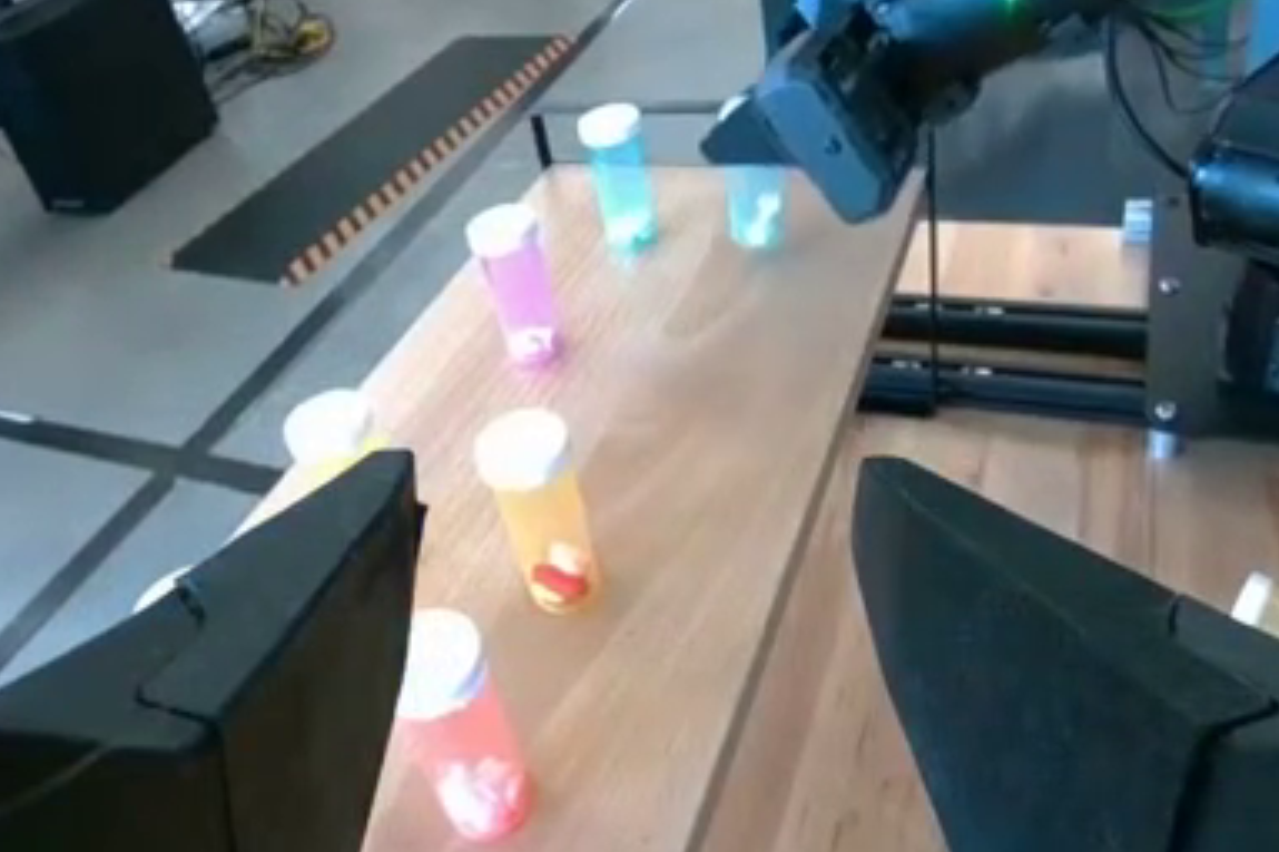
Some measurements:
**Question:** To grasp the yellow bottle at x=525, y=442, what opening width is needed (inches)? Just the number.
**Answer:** 1.0

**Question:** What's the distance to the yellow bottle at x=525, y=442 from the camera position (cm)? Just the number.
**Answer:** 30.4

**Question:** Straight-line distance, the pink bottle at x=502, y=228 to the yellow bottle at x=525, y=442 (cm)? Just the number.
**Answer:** 12.9

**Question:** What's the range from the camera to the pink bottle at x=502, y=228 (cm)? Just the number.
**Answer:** 41.2

